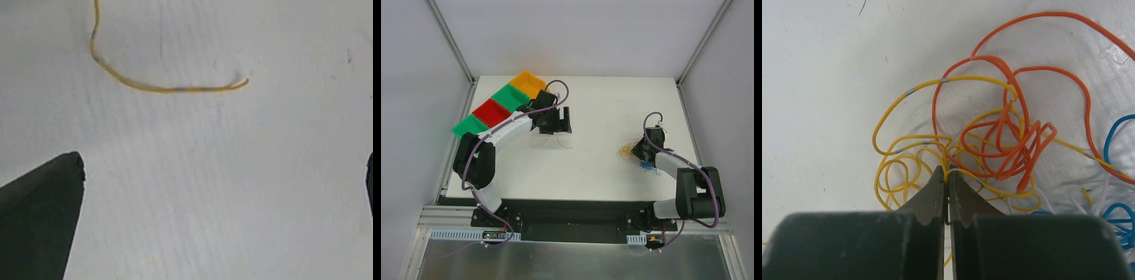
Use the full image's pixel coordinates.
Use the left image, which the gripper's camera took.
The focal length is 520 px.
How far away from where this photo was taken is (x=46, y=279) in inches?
4.93

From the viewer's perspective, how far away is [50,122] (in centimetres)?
22.9

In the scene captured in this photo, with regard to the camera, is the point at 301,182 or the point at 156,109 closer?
the point at 156,109

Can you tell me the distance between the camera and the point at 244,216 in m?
0.287

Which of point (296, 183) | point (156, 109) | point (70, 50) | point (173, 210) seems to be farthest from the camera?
point (296, 183)

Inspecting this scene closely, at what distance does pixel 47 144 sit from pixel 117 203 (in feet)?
0.153

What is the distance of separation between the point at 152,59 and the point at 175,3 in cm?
2.7

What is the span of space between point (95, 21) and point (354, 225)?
0.206 m

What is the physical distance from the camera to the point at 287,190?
290mm

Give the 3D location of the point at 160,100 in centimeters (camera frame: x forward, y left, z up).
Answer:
(24.2, 1.2, 1.9)

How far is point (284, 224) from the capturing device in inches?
11.81

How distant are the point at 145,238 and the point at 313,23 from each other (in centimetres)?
13.9

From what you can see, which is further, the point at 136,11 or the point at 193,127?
the point at 193,127

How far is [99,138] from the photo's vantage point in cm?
24.0

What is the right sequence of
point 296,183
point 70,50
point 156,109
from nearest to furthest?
point 70,50
point 156,109
point 296,183

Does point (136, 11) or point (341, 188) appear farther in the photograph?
point (341, 188)

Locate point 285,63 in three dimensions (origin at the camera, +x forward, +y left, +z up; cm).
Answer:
(25.5, -5.0, 3.8)

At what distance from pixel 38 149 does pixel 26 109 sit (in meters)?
0.020

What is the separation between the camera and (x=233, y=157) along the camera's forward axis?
0.269 m

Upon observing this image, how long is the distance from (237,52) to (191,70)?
0.024m

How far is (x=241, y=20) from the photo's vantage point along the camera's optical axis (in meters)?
0.238

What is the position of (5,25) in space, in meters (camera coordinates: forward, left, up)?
(0.207, 0.072, 0.046)

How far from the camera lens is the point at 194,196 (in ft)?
0.887
